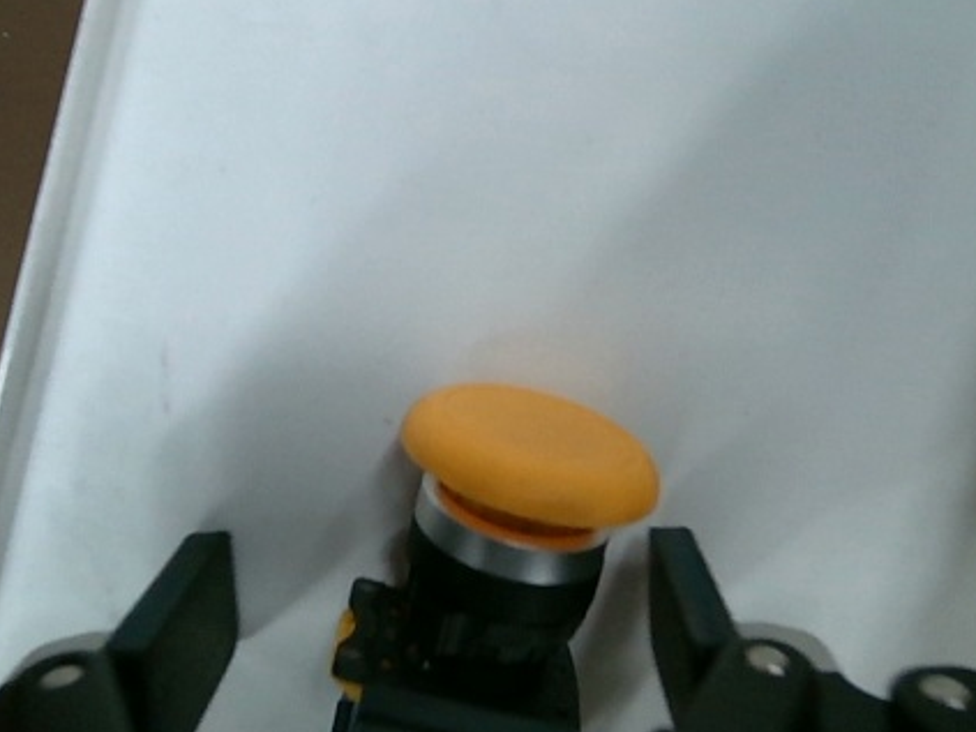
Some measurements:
[request] To reach the orange-capped button at x=517, y=451, how far do I go left or right, up or down, forward or back?
1: right 1.3 centimetres, up 3.0 centimetres, back 2.5 centimetres
2: right 1.3 centimetres, down 3.0 centimetres, back 2.5 centimetres
[reply] 1
[request] If you want to line up with the metal bolt at x=937, y=686, is it a left or a right move?
1: right
2: left
[reply] 1
